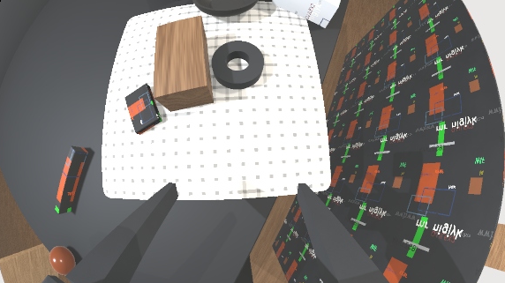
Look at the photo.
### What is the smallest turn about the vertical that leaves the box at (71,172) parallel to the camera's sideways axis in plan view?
60°

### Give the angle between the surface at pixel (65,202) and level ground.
89°

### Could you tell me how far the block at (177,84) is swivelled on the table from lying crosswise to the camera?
79°

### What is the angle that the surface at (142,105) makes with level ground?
0°

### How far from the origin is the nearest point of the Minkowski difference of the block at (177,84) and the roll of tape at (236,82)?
0.4 centimeters

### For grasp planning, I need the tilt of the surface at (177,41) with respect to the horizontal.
0°

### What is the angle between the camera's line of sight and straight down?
9°

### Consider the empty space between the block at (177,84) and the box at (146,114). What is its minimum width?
1.5 centimeters

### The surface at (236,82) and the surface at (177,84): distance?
7.4 centimeters

